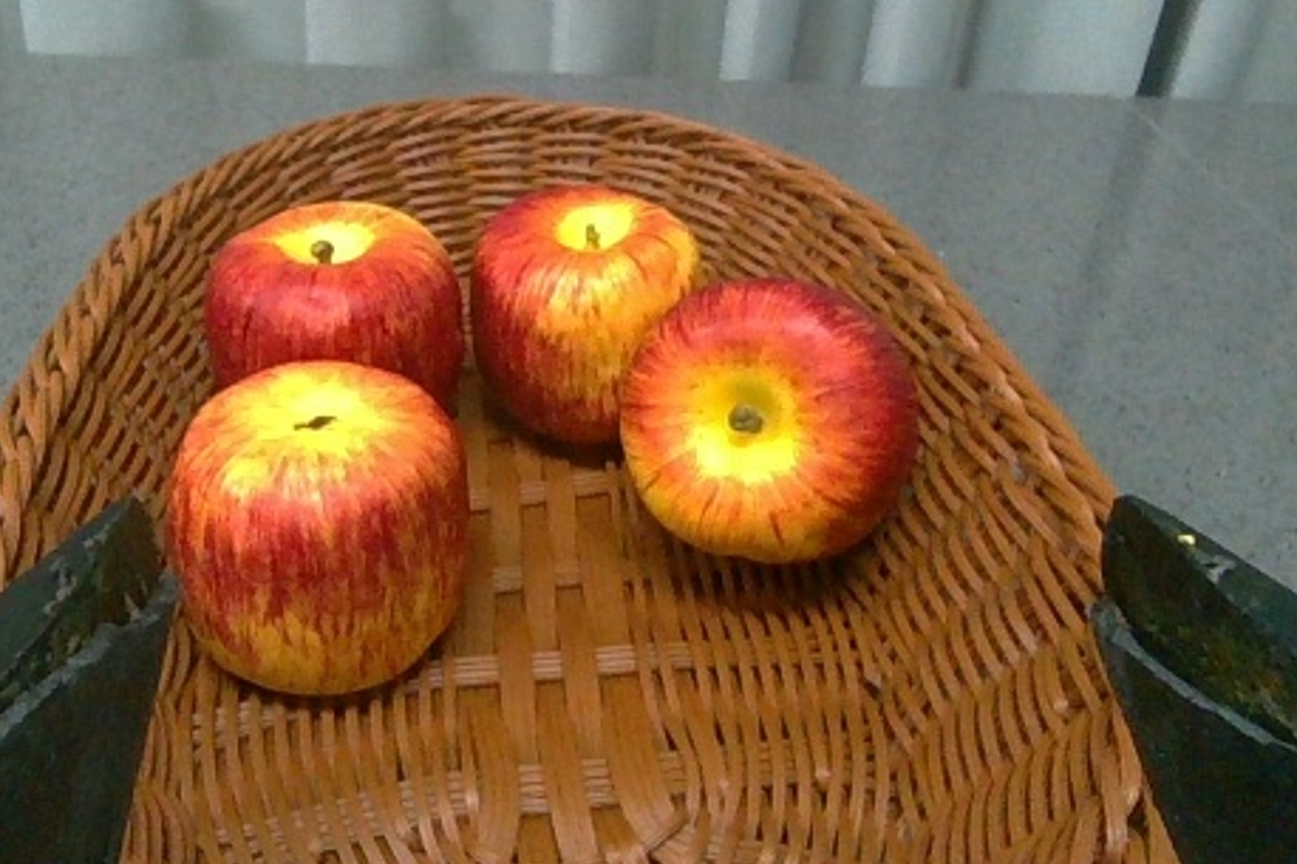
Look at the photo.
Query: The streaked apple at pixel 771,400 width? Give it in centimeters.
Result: 6.8 cm
